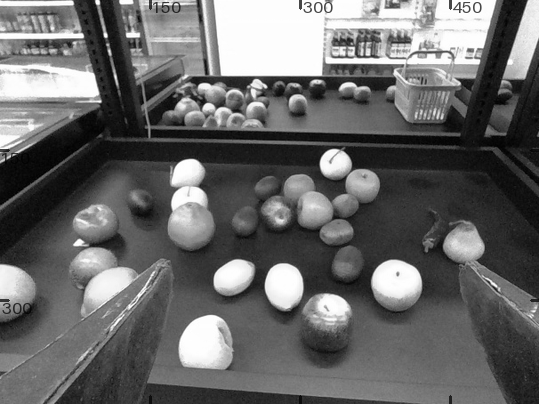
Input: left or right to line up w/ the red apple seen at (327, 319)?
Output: right
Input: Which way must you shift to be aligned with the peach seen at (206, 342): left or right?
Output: left
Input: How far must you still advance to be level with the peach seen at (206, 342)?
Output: 24.1 cm
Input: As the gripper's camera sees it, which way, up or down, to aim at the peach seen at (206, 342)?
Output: down
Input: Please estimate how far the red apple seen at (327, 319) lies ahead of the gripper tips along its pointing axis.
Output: 27.9 cm
